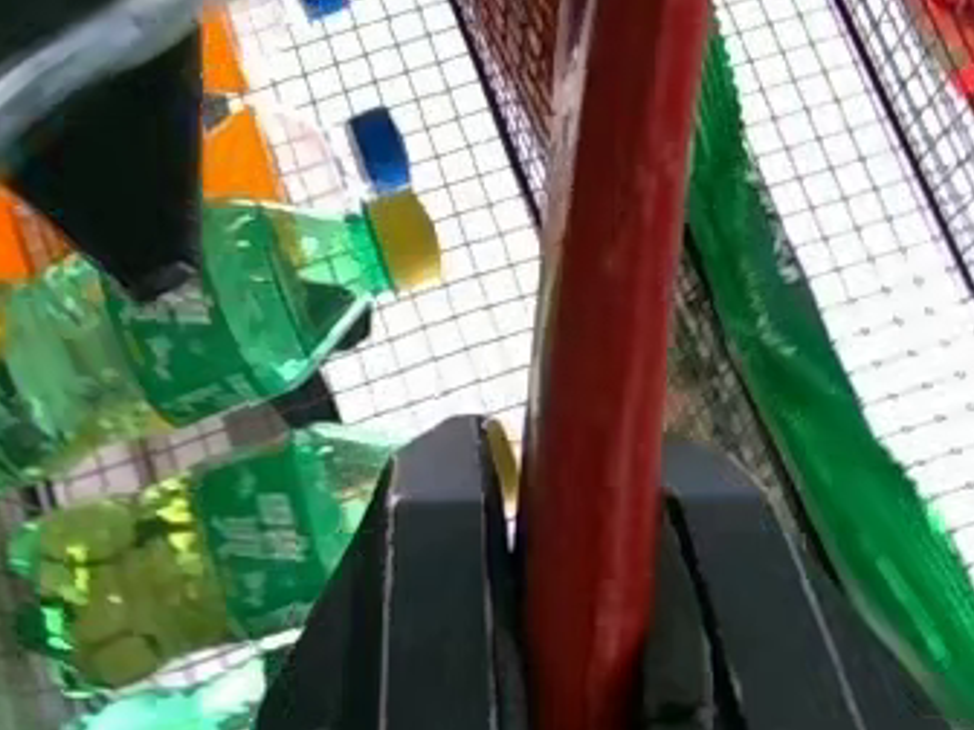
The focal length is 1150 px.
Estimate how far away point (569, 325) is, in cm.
6.5
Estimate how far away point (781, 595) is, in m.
0.072
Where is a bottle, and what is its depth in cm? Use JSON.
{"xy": [224, 551], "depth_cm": 33.6}
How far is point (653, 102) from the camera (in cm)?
6.3
